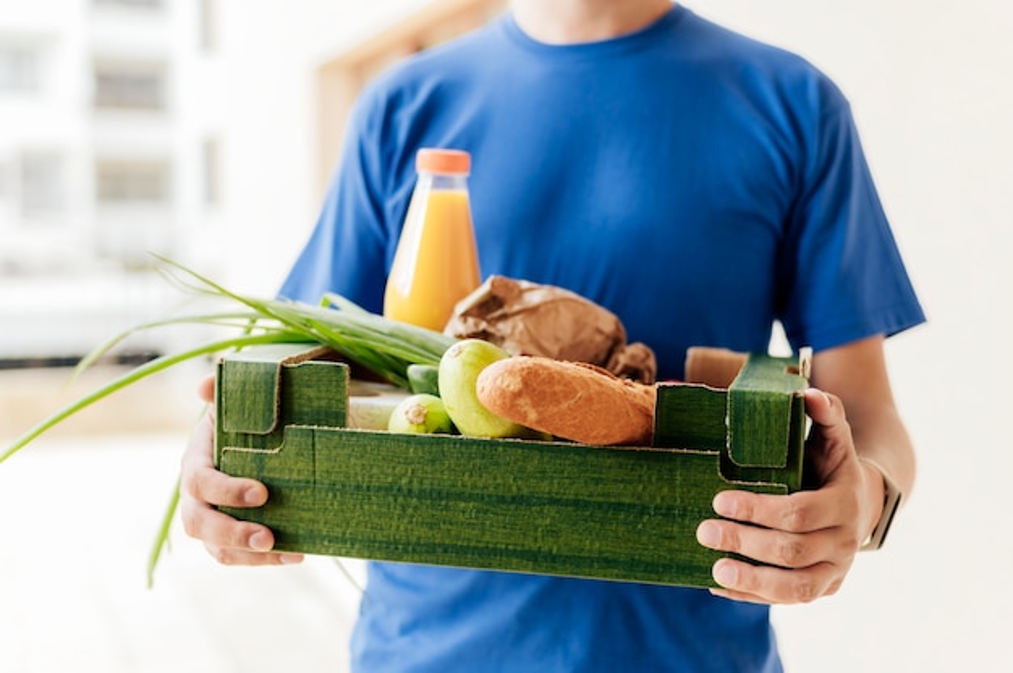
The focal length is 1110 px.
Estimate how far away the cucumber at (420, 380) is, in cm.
78.9
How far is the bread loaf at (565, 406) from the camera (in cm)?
67.6
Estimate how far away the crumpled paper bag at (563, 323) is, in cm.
86.1
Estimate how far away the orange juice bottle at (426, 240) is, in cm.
95.1
